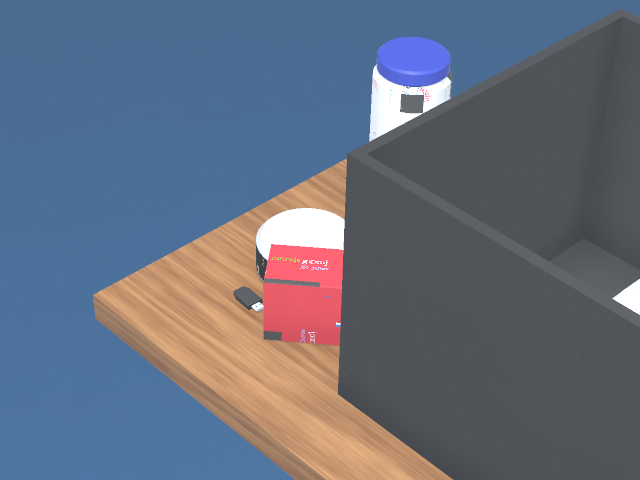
<question>Please tell me the depth of the plug seen at x=248, y=298 as seen from the camera. Use inches. Leave out the unit.</question>
<answer>43.4</answer>
<question>Please tell me the depth of the box seen at x=303, y=294 as seen from the camera. Use inches. Leave out the unit.</question>
<answer>40.8</answer>
<question>Please tell me the depth of pixel x=547, y=404 as seen from the camera. Use inches. Leave out the unit.</question>
<answer>33.3</answer>
<question>Please tell me the depth of pixel x=355, y=318 as seen from the camera. Use inches. Leave out the unit.</question>
<answer>37.9</answer>
<question>Please tell me the depth of pixel x=279, y=220 as seen from the camera. Use inches. Leave out the unit.</question>
<answer>44.8</answer>
<question>Please tell me the depth of pixel x=609, y=250 as seen from the camera. Use inches. Leave out the unit.</question>
<answer>45.7</answer>
<question>How far is the plug seen at x=248, y=298 to the box seen at x=303, y=294 (inches)? Leave out the unit.</question>
<answer>3.1</answer>
